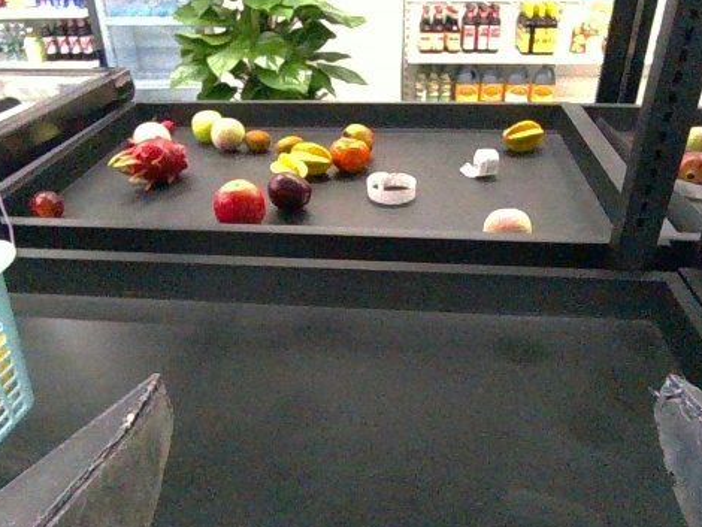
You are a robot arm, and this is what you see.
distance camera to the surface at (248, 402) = 714 mm.
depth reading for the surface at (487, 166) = 1212 mm.
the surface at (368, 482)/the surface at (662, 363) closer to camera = The surface at (368, 482).
